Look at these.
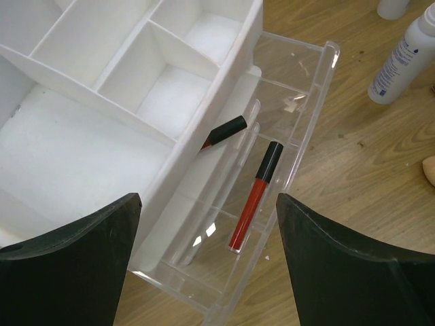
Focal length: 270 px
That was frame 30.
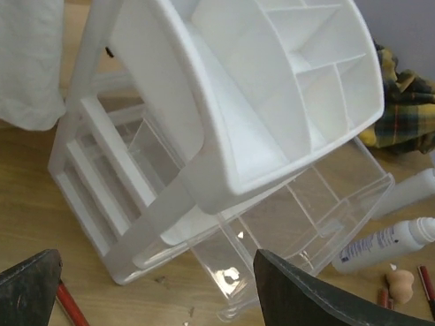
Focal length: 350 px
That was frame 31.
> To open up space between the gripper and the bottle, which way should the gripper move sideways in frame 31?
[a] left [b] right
[a]
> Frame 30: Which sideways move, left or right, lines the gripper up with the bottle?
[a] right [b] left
[a]
